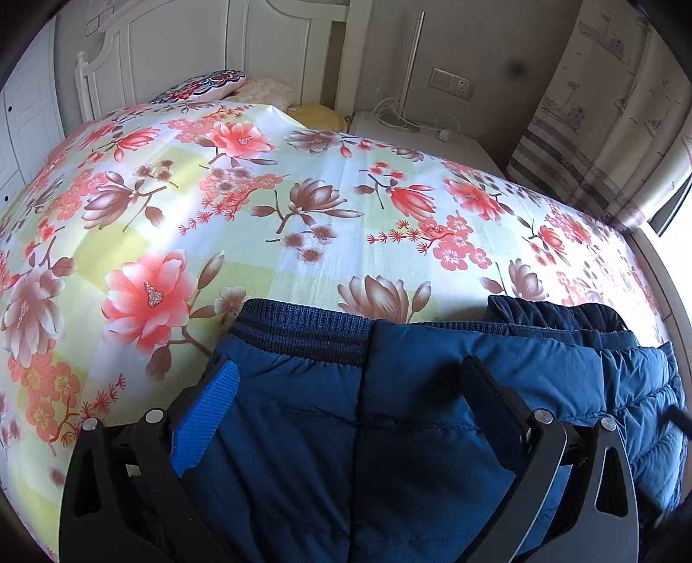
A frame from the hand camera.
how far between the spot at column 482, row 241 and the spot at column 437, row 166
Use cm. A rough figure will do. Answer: approx. 14 centimeters
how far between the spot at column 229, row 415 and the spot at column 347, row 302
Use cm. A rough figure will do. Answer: approx. 10 centimeters
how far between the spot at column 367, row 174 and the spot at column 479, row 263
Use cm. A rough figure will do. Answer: approx. 15 centimeters
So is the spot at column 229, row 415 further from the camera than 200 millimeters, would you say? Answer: nope
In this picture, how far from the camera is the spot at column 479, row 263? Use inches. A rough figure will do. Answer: approx. 8 inches
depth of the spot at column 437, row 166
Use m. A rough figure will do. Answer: approx. 0.32 meters
